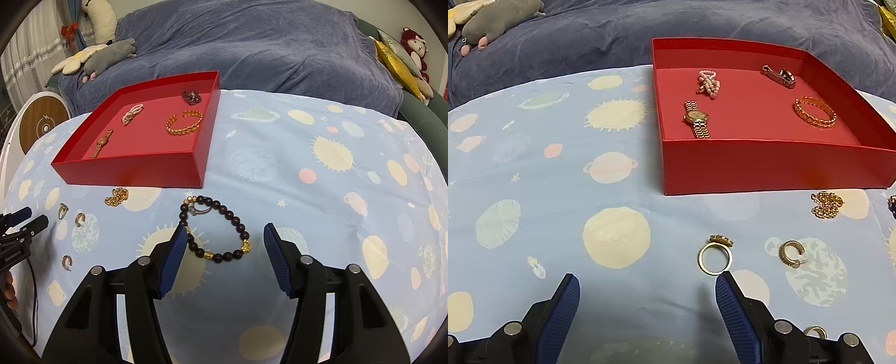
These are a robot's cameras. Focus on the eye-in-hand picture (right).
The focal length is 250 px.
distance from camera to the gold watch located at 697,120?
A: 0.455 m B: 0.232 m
B: 0.232 m
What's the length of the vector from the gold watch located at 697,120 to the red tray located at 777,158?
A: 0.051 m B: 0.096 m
B: 0.096 m
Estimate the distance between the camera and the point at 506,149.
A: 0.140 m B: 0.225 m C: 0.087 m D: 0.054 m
B: 0.225 m
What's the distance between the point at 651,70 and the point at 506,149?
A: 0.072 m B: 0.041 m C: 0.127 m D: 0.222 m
D: 0.222 m
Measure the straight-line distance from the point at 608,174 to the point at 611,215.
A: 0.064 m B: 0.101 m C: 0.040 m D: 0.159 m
C: 0.040 m
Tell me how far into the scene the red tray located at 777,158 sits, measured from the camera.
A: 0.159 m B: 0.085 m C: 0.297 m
A: 0.159 m
